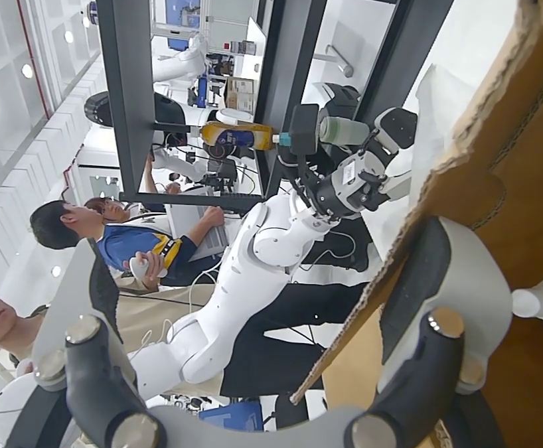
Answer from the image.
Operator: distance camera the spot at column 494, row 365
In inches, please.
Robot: about 9.5 inches
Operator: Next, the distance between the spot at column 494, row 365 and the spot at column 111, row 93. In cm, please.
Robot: about 65.2 centimetres
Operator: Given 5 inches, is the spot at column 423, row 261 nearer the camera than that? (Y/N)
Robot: Y
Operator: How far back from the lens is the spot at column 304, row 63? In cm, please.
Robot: about 56.6 centimetres
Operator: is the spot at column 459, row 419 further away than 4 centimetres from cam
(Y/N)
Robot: Y
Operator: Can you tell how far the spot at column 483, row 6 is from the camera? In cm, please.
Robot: about 35.1 centimetres
